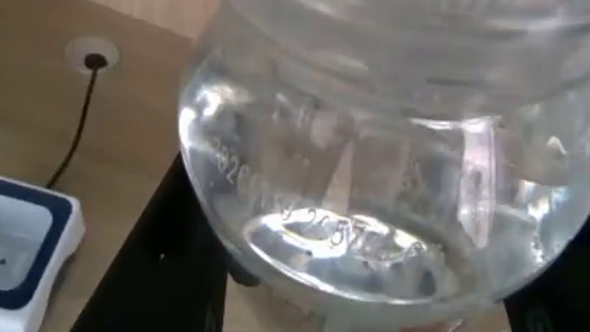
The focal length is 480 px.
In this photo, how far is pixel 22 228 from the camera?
1.217ft

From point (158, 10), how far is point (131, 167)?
0.20m

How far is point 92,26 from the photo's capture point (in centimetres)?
57.0

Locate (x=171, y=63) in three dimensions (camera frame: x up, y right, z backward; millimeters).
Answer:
(128, -153, -585)

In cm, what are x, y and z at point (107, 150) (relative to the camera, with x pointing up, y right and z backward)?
(1.7, -19.5, -50.1)

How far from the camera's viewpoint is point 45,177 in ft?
1.52

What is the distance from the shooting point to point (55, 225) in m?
0.38

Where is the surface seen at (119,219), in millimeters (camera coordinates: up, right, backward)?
(-51, -170, -468)

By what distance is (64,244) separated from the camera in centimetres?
37.6

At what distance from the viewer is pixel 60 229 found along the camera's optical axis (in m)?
0.38

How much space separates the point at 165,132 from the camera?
53.5 centimetres

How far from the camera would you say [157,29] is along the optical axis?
0.59m

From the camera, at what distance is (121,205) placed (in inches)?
18.72
